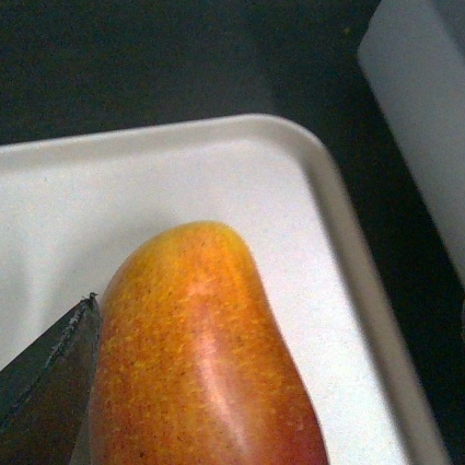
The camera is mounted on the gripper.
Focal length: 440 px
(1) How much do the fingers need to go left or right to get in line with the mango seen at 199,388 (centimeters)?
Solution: Around 1.8 cm left.
